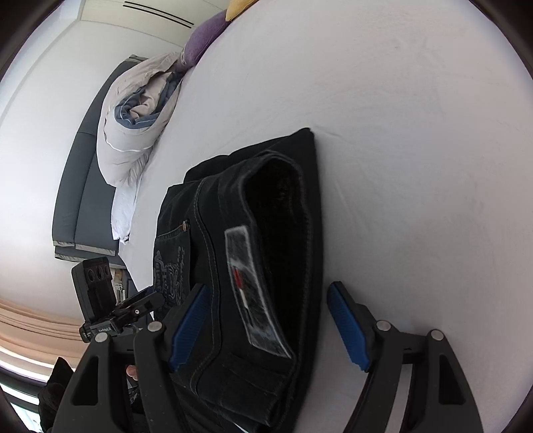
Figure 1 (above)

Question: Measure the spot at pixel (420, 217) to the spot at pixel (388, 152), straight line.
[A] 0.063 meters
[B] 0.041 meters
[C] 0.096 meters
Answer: B

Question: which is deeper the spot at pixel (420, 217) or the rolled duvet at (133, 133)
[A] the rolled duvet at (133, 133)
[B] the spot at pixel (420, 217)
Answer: A

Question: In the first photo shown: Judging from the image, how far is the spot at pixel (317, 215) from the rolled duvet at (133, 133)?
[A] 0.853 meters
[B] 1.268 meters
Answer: A

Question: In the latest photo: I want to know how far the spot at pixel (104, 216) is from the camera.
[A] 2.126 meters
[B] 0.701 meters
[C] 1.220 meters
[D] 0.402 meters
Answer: C

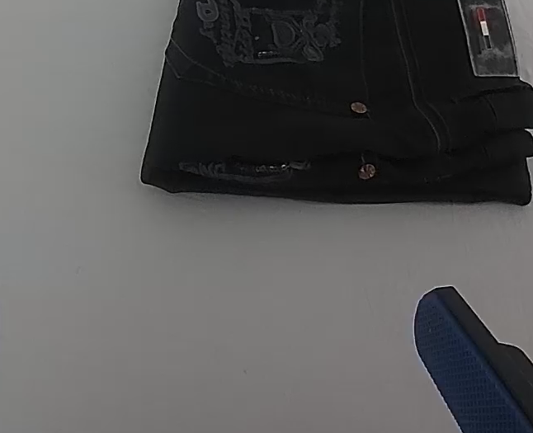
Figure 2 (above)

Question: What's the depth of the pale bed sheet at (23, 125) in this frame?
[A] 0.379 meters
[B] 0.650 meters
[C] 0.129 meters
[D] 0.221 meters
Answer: A

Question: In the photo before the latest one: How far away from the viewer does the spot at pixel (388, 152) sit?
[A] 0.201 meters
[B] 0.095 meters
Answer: B

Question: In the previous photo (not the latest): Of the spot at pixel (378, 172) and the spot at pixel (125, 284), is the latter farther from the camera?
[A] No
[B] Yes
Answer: B

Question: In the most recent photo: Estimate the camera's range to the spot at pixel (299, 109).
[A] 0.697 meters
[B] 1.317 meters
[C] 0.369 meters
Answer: C

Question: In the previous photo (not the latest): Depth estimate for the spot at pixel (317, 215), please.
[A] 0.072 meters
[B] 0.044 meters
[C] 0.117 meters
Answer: C

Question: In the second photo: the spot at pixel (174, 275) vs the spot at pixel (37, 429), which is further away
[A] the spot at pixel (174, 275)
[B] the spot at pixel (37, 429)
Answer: A

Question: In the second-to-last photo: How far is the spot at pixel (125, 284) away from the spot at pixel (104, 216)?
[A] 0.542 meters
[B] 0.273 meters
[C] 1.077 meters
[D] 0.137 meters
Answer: A

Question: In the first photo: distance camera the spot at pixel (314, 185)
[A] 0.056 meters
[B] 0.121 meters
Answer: B

